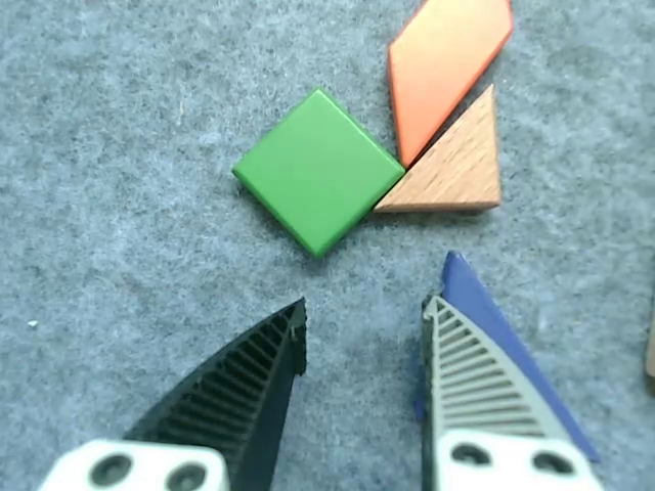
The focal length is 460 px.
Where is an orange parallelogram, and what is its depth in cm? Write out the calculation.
Pixel: (442, 51)
Edge pixels: (397, 37), (467, 91)
Size in the image = √((467 − 397)² + (91 − 37)²) = 88 px
Real size ≈ 2.5 cm
Distance from the camera = focal length × real size ÷ size in the image = 460 × 2.5 ÷ 88 = 13.1 cm
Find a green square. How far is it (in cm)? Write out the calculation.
Pixel: (317, 171)
Edge pixels: (275, 127), (362, 216)
Size in the image = √((362 − 275)² + (216 − 127)²) = 124 px
Real size ≈ 3.5 cm
Distance from the camera = focal length × real size ÷ size in the image = 460 × 3.5 ÷ 124 = 13.0 cm
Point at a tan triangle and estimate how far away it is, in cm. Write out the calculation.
Pixel: (455, 176)
Edge pixels: (431, 146), (494, 206)
Size in the image = √((494 − 431)² + (206 − 146)²) = 87 px
Real size ≈ 2.4 cm
Distance from the camera = focal length × real size ÷ size in the image = 460 × 2.4 ÷ 87 = 12.7 cm
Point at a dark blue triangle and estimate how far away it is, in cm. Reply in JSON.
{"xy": [465, 292], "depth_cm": 12.4}
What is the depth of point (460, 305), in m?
0.123
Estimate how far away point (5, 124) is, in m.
0.142
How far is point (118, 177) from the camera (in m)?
0.139
